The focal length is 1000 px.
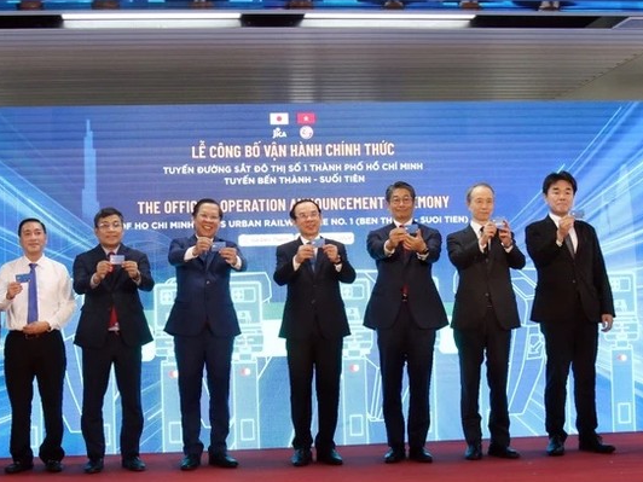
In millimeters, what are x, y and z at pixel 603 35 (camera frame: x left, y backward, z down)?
(-1685, -6059, -1230)

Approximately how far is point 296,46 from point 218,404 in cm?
219

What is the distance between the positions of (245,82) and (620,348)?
3.29 meters

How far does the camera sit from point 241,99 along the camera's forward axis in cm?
756

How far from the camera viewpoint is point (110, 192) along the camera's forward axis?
6967 millimetres

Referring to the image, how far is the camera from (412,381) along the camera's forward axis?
5.78 meters

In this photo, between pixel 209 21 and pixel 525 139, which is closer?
pixel 209 21

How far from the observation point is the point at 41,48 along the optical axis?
589 cm

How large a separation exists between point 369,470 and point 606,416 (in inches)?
99.9

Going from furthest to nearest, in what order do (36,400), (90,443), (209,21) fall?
(36,400)
(90,443)
(209,21)

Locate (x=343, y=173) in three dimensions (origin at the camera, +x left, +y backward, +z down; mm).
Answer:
(-159, -7163, -484)

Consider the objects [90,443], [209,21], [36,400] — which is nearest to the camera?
[209,21]

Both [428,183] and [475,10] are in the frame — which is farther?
[428,183]

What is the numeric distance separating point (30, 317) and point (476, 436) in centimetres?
260

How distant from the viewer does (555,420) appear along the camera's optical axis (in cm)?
578

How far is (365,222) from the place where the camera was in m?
7.17

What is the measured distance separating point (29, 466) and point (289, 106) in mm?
3037

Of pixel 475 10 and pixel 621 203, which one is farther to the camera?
pixel 621 203

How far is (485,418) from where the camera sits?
7338mm

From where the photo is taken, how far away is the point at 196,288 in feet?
18.5

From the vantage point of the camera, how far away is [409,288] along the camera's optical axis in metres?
5.71

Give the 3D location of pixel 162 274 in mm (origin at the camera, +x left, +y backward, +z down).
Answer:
(1114, -6972, 238)

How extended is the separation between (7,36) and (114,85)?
136 centimetres
